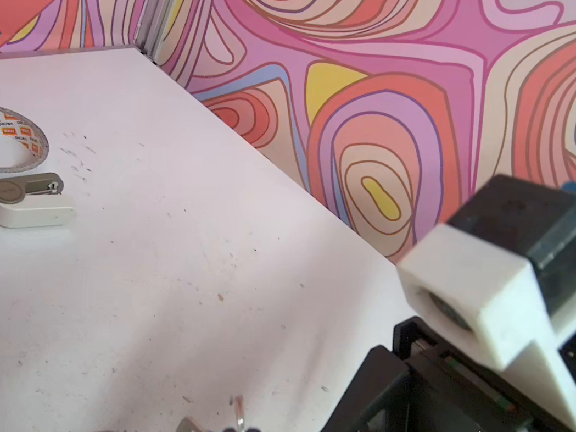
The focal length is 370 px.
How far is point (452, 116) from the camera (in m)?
0.56
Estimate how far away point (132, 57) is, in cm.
63.0
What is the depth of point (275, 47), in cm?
63.5
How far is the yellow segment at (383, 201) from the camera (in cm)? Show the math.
Physical span ≈ 9.5 cm
Endpoints: (363, 176), (397, 219)
Apparent span = √((397 - 363)² + (219 - 176)²) = 55 px
Distance from the camera = focal length × physical span / apparent span = 370 × 9.5 / 55 = 63.9 cm
